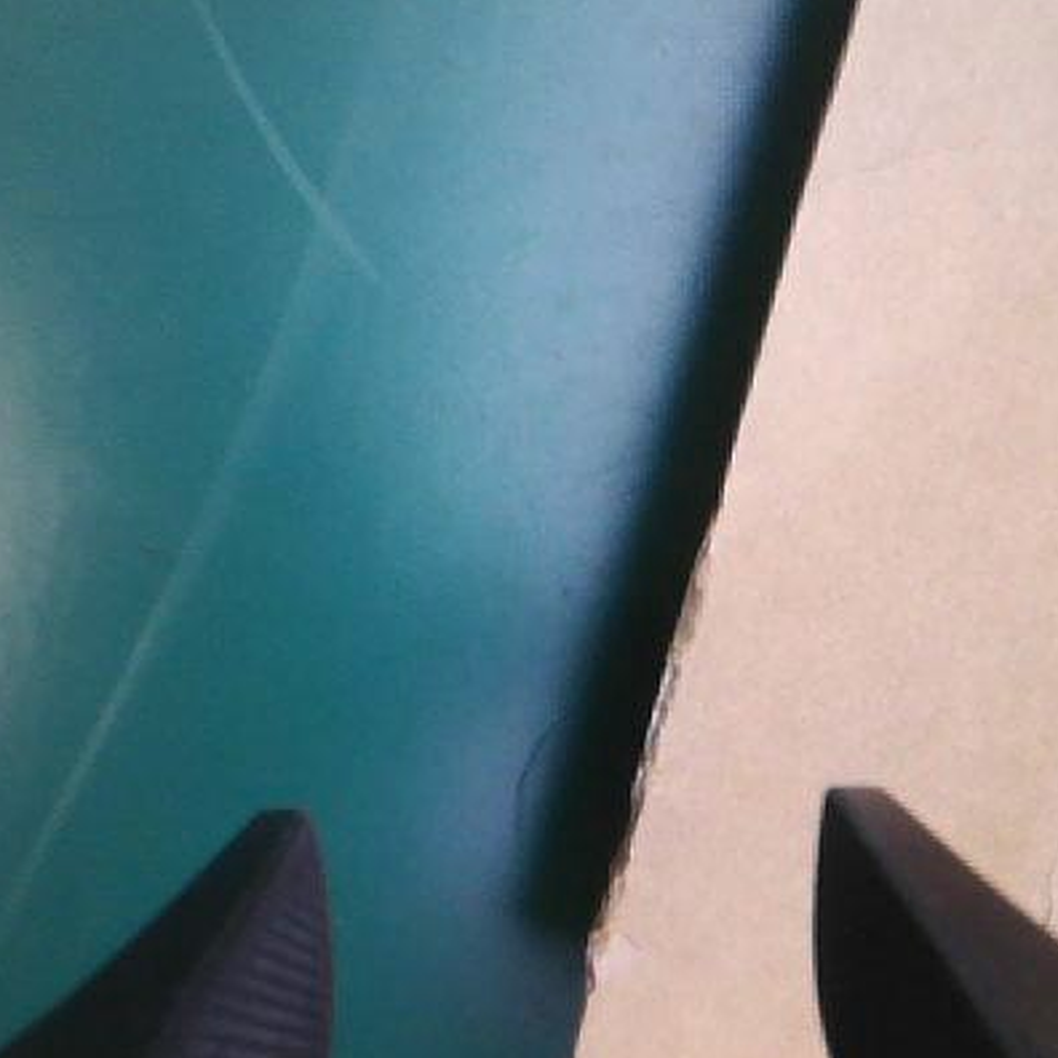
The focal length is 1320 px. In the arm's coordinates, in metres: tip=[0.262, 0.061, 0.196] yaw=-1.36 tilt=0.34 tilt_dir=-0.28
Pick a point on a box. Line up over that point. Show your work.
Box: at (968, 591)
Where the gripper would land: (453, 679)
Error right in the picture ≈ 0.099 m
Error up in the picture ≈ 0.013 m
Picture right, in the arm's axes = (cos(yaw), sin(yaw)) = (cos(-1.36), sin(-1.36)) = (0.209, -0.978)
Picture up, in the arm's axes = (-sin(yaw), cos(yaw)) = (0.978, 0.209)
Move = error right · picture right + error up · picture up = 0.099 · (0.209, -0.978) + 0.013 · (0.978, 0.209) = (0.033, -0.094) m
New position = tip + move = (0.262, 0.061) + (0.033, -0.094) = (0.295, -0.033) m
Distance to move = √(0.033² + (-0.094)²) = 0.100 m
Lined up to begin with (within 0.02 m)? 0.100 ≥ 0.02, so no
